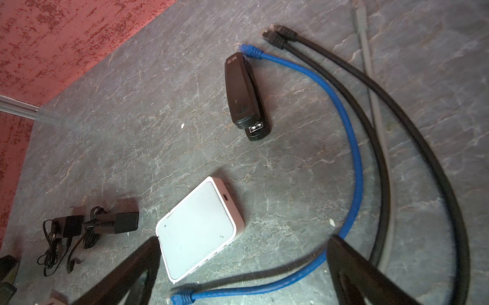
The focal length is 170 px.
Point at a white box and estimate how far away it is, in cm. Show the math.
Pixel: (202, 225)
Edge pixels: (176, 205), (214, 254)
Apparent size = √((214 - 176)² + (254 - 205)²) = 62 px
Real size ≈ 7.2 cm
Distance = focal length · real size / apparent size = 170 · 7.2 / 62 = 19.7 cm
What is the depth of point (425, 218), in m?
0.134
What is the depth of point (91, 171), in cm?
36.1
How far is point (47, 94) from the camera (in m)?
0.584
